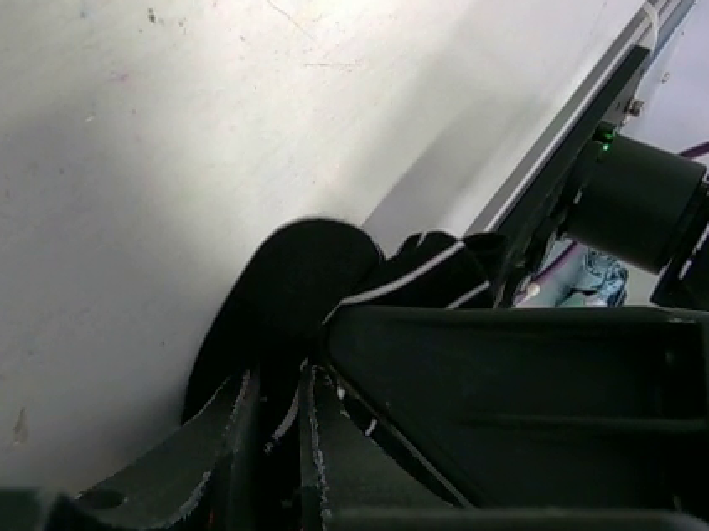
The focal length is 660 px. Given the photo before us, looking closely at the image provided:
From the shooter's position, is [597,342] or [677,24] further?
[677,24]

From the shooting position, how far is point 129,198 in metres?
0.094

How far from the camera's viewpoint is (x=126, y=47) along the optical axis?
8.2cm

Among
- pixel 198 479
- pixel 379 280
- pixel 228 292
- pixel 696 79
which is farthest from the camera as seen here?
pixel 696 79

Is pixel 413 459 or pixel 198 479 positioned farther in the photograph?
pixel 413 459

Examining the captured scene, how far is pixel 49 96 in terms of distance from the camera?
0.246ft

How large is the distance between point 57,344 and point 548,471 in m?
0.100

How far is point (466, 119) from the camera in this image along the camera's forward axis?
21.1 centimetres

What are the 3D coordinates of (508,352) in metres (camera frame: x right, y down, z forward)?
(0.034, 0.019, 0.147)

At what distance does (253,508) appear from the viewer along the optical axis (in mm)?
124

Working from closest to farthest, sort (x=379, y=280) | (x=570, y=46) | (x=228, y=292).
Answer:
(x=228, y=292), (x=379, y=280), (x=570, y=46)

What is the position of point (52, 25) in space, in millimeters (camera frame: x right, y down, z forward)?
(-34, -27, 72)

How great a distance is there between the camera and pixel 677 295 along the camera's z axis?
0.347 metres

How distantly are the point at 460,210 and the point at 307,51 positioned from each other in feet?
0.468

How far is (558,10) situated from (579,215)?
14.4cm

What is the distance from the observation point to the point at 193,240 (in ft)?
0.367

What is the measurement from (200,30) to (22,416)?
0.062 m

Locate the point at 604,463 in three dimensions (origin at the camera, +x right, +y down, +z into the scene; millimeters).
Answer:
(52, 41, 137)

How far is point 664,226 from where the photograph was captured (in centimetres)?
34.6

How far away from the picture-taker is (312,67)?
12.1cm

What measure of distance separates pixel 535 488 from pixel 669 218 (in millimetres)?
252

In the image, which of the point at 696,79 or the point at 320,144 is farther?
the point at 696,79

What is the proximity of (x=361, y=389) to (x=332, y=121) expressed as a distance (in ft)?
0.191
